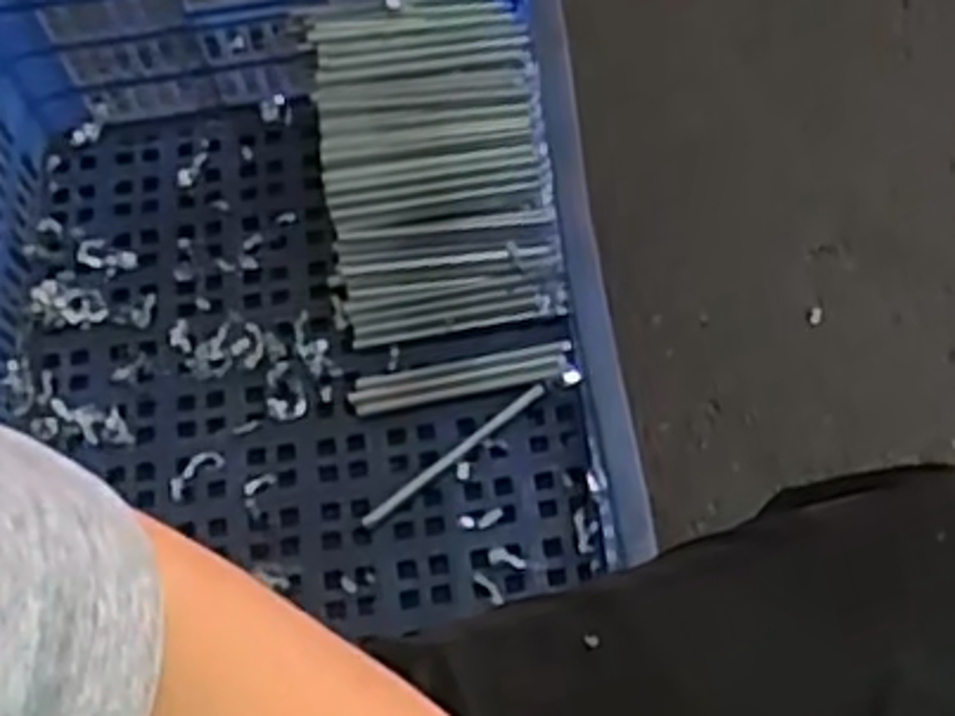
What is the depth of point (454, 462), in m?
0.872
